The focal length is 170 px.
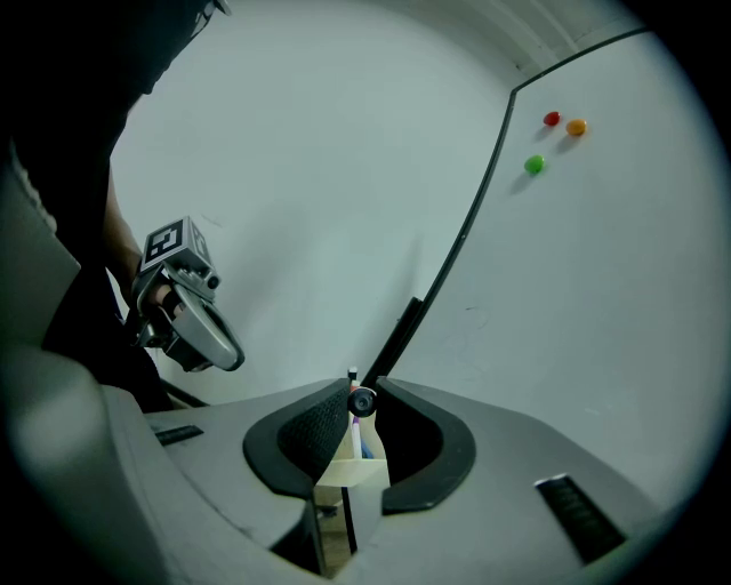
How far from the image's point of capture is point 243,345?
636 millimetres

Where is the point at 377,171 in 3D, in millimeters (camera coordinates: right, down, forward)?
(44, -455, 584)

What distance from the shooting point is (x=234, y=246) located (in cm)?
54.5

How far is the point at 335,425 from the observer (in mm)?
80

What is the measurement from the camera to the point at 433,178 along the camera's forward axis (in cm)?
62.9

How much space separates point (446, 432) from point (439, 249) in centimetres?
76.0

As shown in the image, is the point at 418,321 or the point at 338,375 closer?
the point at 418,321

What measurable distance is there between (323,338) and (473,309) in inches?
25.02

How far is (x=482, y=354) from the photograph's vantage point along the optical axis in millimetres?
135

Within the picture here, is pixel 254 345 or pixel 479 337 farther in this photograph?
pixel 254 345

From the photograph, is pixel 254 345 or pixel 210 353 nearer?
pixel 210 353

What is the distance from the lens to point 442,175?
63.2 centimetres

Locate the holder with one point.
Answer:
[356, 471]

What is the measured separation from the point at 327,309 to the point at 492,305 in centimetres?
59.9

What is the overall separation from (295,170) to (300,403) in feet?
2.32

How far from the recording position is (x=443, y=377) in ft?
0.53

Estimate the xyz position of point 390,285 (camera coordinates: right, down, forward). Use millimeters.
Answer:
(99, -23, 703)

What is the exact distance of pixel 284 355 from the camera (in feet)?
2.25
